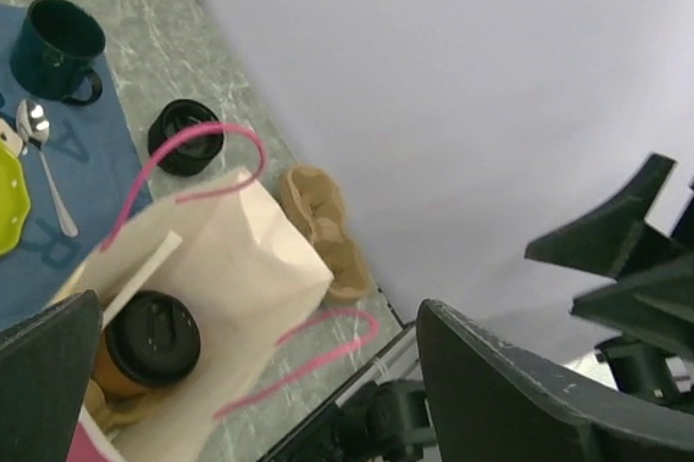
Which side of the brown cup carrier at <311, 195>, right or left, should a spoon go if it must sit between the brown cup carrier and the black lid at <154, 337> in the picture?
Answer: Left.
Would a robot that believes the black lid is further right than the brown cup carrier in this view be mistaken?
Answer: Yes.
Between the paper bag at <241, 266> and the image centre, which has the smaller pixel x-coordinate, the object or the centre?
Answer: The object.
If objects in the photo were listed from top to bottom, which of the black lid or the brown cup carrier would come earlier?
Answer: The brown cup carrier.
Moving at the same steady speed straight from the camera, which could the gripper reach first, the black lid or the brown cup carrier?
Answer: The black lid.
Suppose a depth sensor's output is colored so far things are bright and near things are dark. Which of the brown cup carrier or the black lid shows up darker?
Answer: The black lid.
